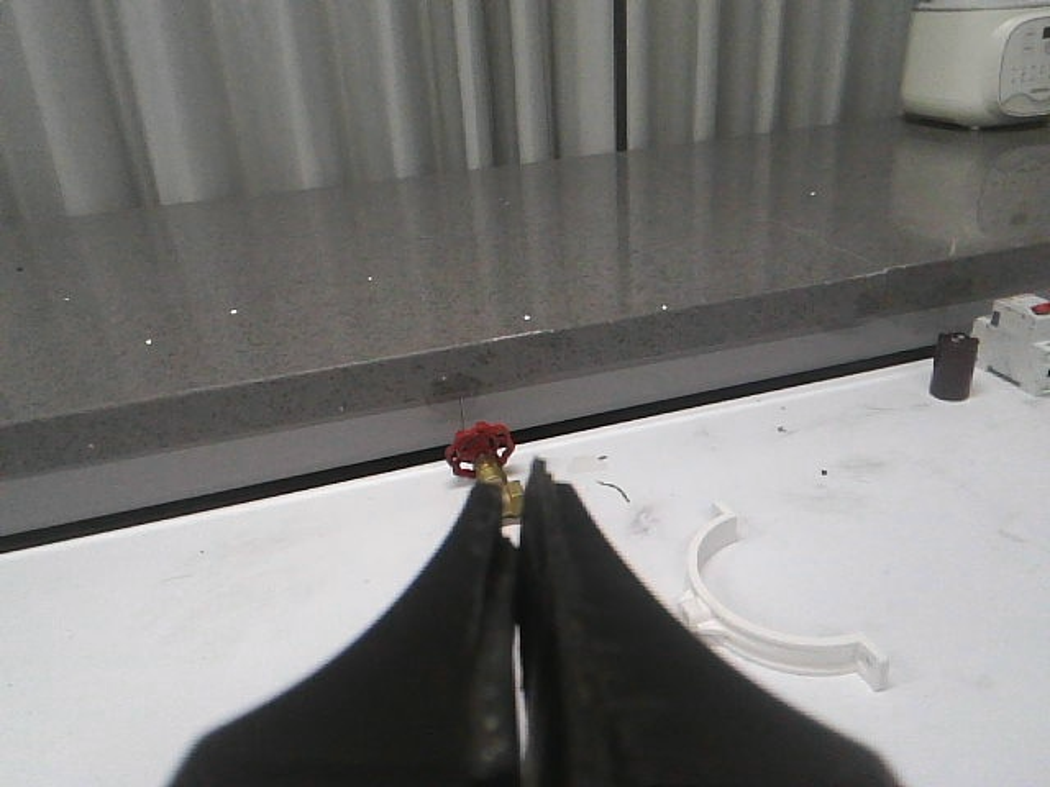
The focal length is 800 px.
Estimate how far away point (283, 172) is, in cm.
118.2
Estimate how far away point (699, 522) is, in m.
0.544
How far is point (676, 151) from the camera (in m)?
1.233
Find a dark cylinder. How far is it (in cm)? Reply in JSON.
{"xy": [957, 348], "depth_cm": 65.0}
